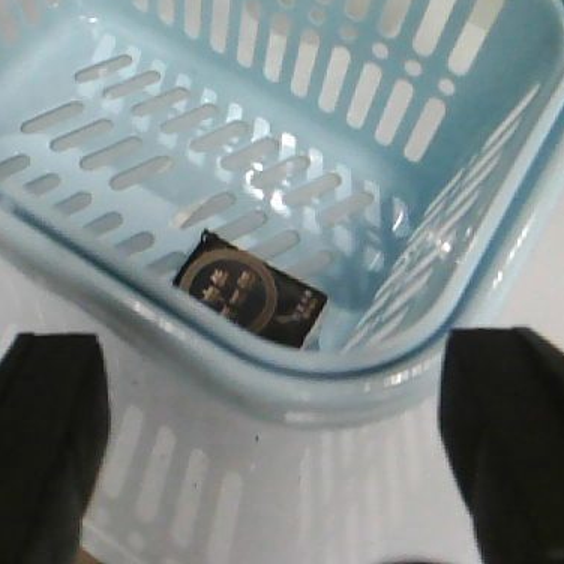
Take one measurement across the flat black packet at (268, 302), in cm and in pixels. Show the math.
True size ~ 7.1 cm
Edges: (188, 258), (313, 327)
Size in the image = sqrt((313 - 188)**2 + (327 - 258)**2) = 143 px
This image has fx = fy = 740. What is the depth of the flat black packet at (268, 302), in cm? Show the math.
Depth = focal length * true size / size in the image = 740 * 7.1 / 143 = 36.7 cm
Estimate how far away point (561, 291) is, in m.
0.42
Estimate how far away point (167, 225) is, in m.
0.41
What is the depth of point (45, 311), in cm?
39.0
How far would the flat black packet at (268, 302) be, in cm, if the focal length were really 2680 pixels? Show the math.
Depth = focal length * true size / size in the image = 2680 * 7.1 / 143 = 133.1 cm
